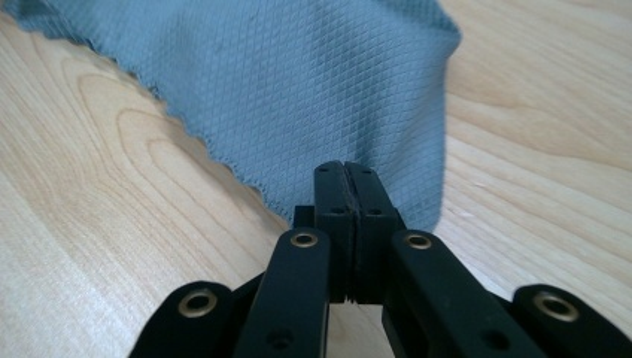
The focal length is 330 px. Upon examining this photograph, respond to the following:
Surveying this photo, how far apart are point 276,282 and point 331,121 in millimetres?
68

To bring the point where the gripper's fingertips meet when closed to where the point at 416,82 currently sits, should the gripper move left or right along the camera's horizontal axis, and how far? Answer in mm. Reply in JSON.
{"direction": "right", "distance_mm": 27}

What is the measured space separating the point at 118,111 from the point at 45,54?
5.3 centimetres

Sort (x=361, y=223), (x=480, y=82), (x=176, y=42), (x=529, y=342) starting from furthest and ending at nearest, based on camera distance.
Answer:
1. (x=480, y=82)
2. (x=176, y=42)
3. (x=361, y=223)
4. (x=529, y=342)

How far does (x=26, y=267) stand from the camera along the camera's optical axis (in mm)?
108

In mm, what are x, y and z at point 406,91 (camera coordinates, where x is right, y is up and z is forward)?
(31, 30, 112)

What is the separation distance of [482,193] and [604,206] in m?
0.05

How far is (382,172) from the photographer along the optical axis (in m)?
0.11

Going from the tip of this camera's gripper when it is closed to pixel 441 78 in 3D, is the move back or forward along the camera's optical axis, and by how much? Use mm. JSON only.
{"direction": "forward", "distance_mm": 26}

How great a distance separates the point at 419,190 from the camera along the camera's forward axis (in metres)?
0.11

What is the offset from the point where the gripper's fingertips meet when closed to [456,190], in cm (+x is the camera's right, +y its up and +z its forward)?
(4.7, 0.2, 1.4)

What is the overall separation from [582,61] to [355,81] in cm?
13.6

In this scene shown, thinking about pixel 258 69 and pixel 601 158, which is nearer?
pixel 258 69

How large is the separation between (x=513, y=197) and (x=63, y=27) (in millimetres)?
213

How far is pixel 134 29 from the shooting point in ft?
0.48

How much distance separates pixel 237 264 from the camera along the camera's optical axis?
111 mm

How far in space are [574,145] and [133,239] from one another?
18.2 centimetres

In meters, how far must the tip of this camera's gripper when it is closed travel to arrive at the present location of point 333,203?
0.03

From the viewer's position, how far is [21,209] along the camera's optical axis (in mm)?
117

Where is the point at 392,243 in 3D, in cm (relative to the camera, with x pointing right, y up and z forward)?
(1.7, -1.4, 7.0)

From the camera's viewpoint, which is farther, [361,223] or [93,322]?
[93,322]

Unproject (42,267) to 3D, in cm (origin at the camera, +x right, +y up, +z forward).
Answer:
(-9.2, -3.0, 10.8)

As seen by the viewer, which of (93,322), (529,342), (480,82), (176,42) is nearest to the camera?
(529,342)

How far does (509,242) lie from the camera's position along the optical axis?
119mm

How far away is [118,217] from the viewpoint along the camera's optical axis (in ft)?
0.38

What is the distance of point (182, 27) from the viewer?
0.427 ft
